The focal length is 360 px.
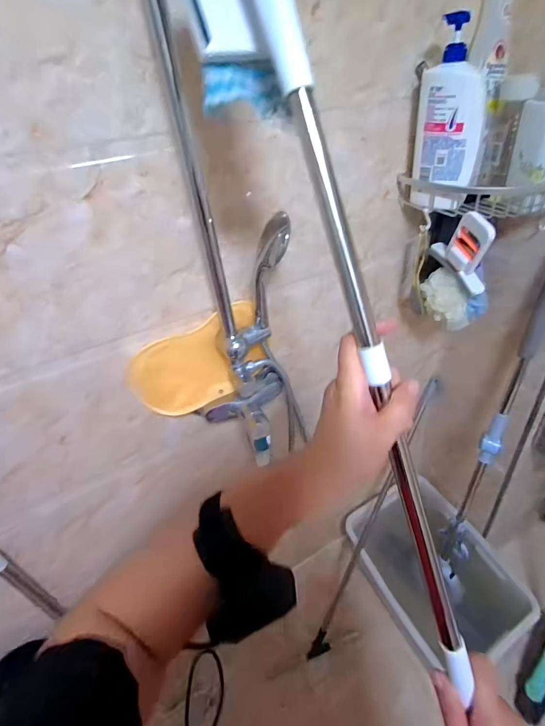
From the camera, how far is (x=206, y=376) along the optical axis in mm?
713

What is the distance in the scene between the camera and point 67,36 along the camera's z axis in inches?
14.64

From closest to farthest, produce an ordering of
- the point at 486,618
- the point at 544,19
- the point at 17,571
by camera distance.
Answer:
1. the point at 544,19
2. the point at 17,571
3. the point at 486,618

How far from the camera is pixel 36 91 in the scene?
0.397 m

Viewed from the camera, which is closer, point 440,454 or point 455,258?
point 455,258

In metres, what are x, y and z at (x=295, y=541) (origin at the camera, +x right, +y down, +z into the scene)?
(0.084, 0.560, 1.302)

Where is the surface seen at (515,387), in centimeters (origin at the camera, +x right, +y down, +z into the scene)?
(51.4, 4.0, 75.3)

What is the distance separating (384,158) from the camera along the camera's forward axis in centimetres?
60.5

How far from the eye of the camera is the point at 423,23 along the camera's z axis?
48.7 cm

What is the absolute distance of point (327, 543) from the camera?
1236mm

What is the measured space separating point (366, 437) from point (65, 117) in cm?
50.7

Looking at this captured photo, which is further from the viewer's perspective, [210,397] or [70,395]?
[210,397]

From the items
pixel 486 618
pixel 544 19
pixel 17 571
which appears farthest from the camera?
pixel 486 618

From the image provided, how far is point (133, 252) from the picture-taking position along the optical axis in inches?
21.89

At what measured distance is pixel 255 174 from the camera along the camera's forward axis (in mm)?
548

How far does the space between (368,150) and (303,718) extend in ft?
4.110

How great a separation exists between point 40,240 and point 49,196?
63 millimetres

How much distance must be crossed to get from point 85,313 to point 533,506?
1333 millimetres

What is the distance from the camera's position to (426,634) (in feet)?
3.726

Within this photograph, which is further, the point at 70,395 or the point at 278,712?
the point at 278,712

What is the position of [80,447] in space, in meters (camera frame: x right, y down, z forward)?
(-0.347, 0.139, 0.718)

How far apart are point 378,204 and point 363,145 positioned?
0.118 metres

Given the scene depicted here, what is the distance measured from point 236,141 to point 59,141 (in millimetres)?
230
